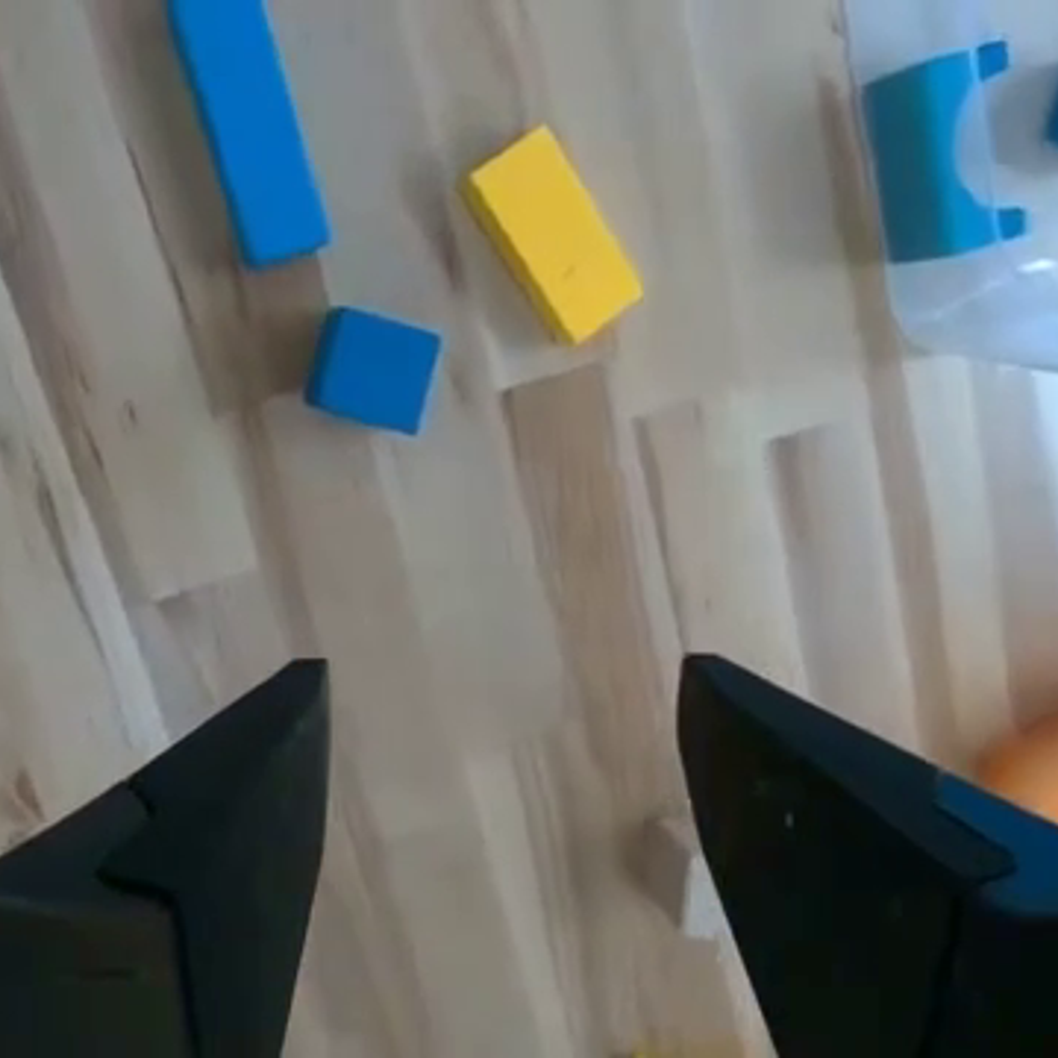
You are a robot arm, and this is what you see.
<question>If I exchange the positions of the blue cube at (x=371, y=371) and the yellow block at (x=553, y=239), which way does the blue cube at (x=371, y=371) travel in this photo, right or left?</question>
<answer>Right.</answer>
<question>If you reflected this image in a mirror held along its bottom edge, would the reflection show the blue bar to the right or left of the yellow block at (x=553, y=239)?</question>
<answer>Left.</answer>
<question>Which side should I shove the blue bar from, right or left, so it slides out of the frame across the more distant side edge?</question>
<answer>Left.</answer>
